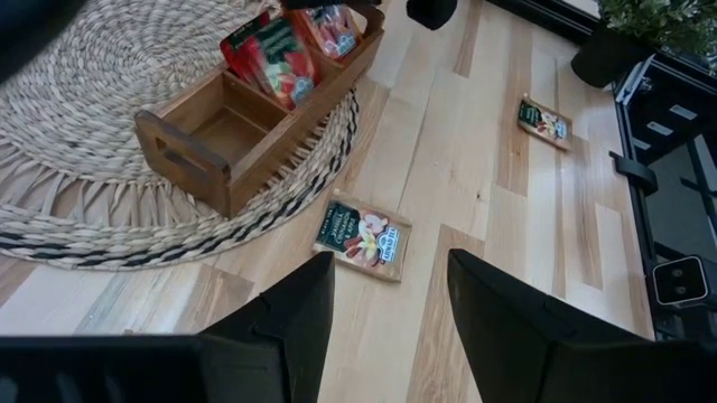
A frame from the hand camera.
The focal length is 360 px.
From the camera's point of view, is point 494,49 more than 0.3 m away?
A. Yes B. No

A.

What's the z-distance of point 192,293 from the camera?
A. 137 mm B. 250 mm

B.

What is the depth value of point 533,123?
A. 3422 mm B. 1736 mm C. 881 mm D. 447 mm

D.

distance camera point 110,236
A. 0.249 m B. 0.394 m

A.

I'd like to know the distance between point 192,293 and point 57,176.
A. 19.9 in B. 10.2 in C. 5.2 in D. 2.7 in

C.

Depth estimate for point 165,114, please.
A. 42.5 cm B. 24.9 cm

B.

